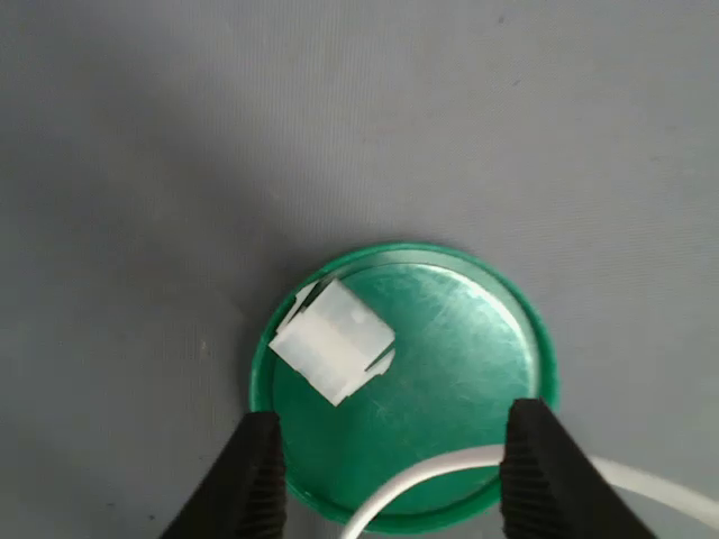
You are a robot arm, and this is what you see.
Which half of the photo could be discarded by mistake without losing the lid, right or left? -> left
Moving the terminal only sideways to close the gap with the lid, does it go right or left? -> right
